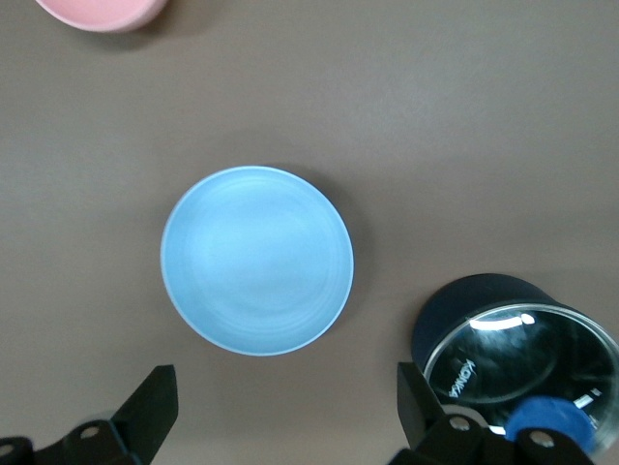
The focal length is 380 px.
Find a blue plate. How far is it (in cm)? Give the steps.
Position in the image: (256, 249)
Edge pixels: (162, 261), (352, 261)
Span in pixels = 352 - 162 = 190 px
Real span ≈ 19.8 cm
Distance = focal length * real span / span in pixels = 380 * 19.8 / 190 = 39.6 cm
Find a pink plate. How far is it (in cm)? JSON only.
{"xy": [89, 15], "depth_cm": 34.2}
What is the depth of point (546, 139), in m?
0.35
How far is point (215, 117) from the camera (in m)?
0.38
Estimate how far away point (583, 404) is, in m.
0.30
